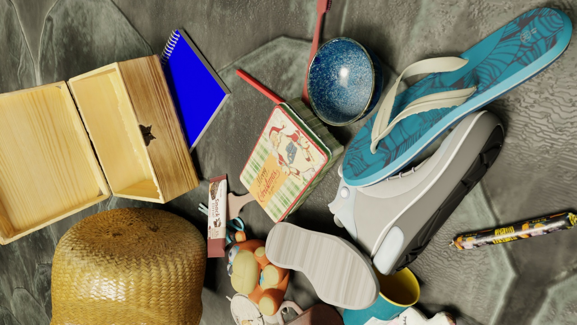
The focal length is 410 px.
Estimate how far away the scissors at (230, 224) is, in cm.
85.2
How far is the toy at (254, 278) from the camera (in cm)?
76.4
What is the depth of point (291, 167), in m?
0.632
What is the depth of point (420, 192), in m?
0.498
